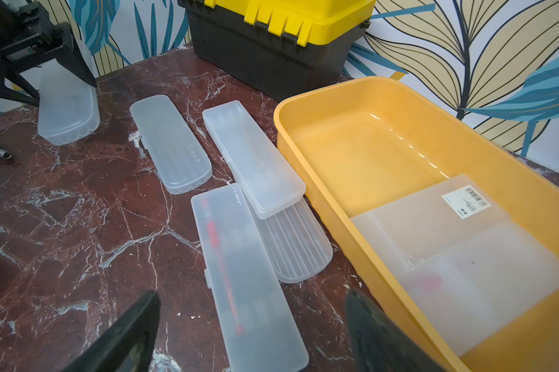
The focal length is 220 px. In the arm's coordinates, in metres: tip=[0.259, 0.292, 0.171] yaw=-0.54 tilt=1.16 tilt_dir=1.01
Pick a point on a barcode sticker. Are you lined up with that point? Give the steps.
Barcode sticker: pixel (466, 201)
Where the gripper would land if lowered straight down: (244, 337)
Gap right in the image ≈ 0.283 m
Gap up in the image ≈ 0.136 m
Image right, in the arm's axes = (cos(yaw), sin(yaw)) = (cos(-0.54), sin(-0.54)) = (0.858, -0.514)
Image up, in the arm's axes = (-sin(yaw), cos(yaw)) = (0.514, 0.858)
Move = gap right · image right + gap up · image up = 0.283 · (0.858, -0.514) + 0.136 · (0.514, 0.858) = (0.313, -0.029) m
New position = tip + move = (0.259, 0.292) + (0.313, -0.029) = (0.572, 0.263) m
Distance to move = √(0.313² + (-0.029)²) = 0.314 m
Lined up (within 0.02 m)? 0.314 ≥ 0.02, so no
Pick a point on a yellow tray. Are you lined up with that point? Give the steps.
Yellow tray: pixel (357, 128)
Where the gripper would land if lowered straight down: (244, 337)
Gap right in the image ≈ 0.199 m
Gap up in the image ≈ 0.296 m
Image right, in the arm's axes = (cos(yaw), sin(yaw)) = (cos(-0.54), sin(-0.54)) = (0.858, -0.514)
Image up, in the arm's axes = (-sin(yaw), cos(yaw)) = (0.514, 0.858)
Move = gap right · image right + gap up · image up = 0.199 · (0.858, -0.514) + 0.296 · (0.514, 0.858) = (0.323, 0.152) m
New position = tip + move = (0.259, 0.292) + (0.323, 0.152) = (0.582, 0.444) m
Distance to move = √(0.323² + 0.152²) = 0.357 m
Lined up (within 0.02 m)? 0.357 ≥ 0.02, so no
